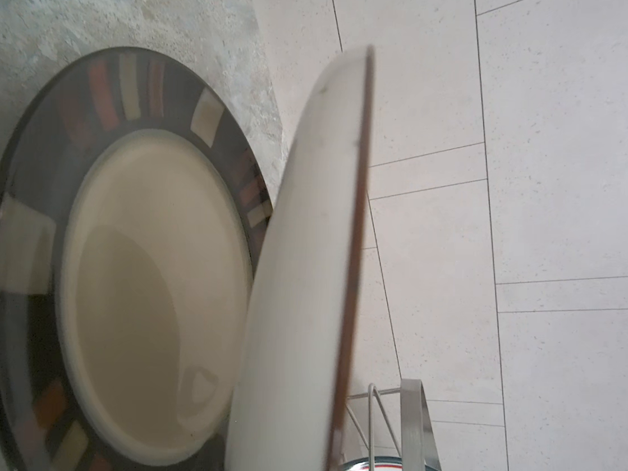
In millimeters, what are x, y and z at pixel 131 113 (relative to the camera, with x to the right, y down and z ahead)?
(-85, -53, 163)

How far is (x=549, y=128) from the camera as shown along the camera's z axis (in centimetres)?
42.0

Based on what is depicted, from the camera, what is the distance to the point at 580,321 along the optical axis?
1.620 feet

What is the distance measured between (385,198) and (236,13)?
10.02 inches

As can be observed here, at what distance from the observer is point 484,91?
41.6 cm

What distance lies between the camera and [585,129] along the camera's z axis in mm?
416

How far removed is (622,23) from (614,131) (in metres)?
0.086

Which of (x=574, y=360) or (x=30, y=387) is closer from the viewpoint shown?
(x=30, y=387)

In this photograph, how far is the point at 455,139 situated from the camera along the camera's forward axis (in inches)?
17.29

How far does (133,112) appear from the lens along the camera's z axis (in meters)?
0.164

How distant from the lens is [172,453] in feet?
0.565

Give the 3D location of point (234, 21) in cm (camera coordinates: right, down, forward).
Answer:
(-7.2, -17.6, 32.8)

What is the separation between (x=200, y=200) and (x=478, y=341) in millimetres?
436

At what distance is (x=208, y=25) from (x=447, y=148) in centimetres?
28.1

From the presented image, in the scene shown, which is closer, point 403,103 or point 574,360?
point 403,103

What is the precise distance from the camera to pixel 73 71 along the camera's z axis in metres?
0.123

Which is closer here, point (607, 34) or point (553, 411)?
point (607, 34)

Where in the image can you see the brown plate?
(152, 292)
